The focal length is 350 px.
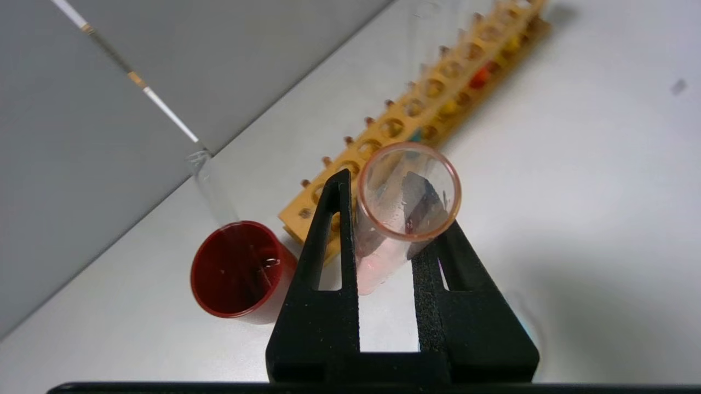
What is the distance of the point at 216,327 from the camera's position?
36.3 centimetres

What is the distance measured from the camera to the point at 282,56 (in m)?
0.45

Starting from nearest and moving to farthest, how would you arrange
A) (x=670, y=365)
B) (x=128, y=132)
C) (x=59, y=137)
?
(x=670, y=365) < (x=59, y=137) < (x=128, y=132)

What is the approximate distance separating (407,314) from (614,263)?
19.6cm

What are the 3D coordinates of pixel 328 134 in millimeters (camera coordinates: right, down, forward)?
(-23, -74, 443)

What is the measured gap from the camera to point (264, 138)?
1.503 ft

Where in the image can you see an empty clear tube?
[211, 180]

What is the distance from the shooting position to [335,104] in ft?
1.51

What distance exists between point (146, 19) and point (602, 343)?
48.8 centimetres

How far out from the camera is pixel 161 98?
0.37 m

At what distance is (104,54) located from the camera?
1.008 ft

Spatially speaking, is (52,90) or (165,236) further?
(165,236)

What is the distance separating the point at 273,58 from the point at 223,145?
130 mm

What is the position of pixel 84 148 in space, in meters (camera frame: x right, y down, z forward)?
(-0.257, -0.045, 0.343)

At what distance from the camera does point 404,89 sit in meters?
0.45

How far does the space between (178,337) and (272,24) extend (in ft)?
1.18

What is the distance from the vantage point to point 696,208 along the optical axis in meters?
0.33

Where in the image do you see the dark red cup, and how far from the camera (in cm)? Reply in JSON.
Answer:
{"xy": [235, 268], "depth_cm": 34.9}

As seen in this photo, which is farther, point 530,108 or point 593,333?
point 530,108
